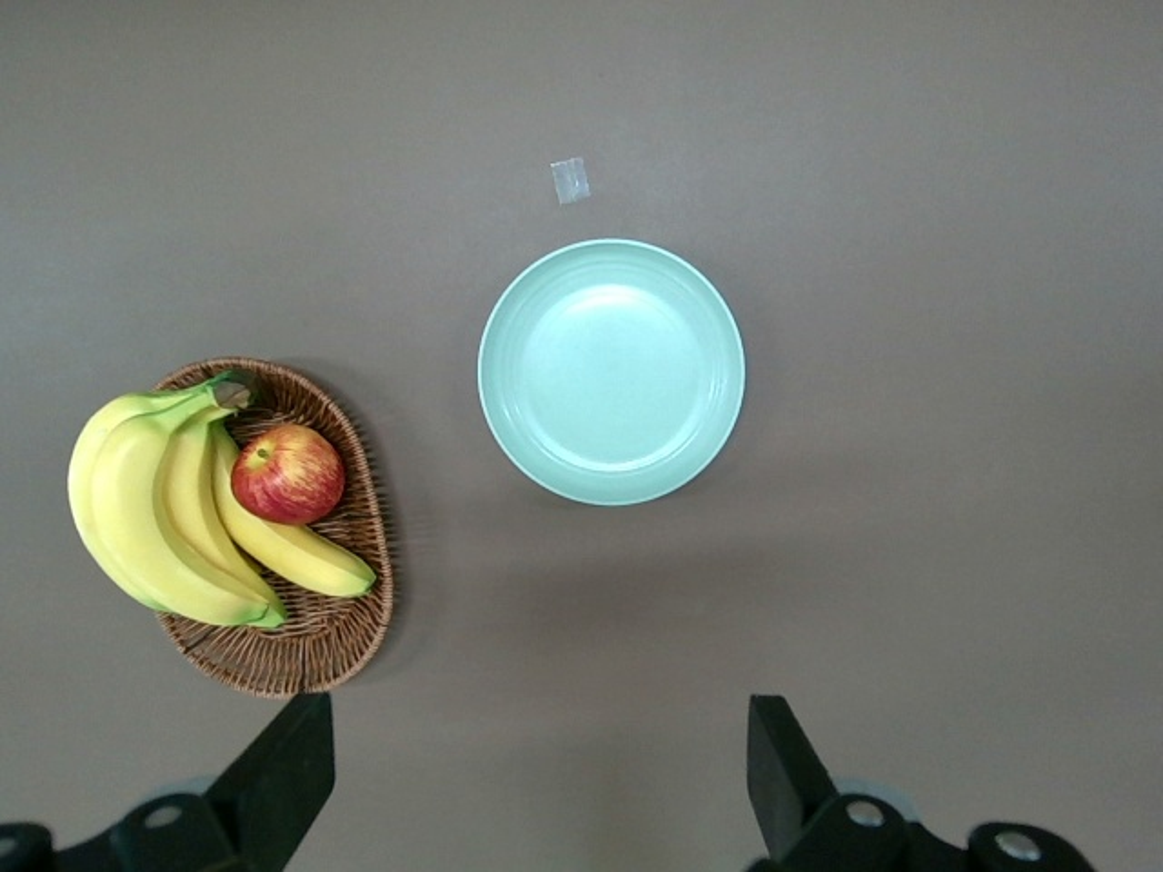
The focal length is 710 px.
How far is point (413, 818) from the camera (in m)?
0.625
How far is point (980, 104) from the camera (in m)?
0.497
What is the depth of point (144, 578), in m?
0.477
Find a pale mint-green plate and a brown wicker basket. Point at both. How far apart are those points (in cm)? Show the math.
Pale mint-green plate: at (611, 349), depth ≈ 53.8 cm
Brown wicker basket: at (329, 636), depth ≈ 58.6 cm
Gap across the image ≈ 33.0 cm
Depth gap = 58.6 − 53.8 = 4.8 cm
Straight-line distance = √(gap across the image² + depth gap²) = √(33.0² + 4.8²) = 33.3 cm
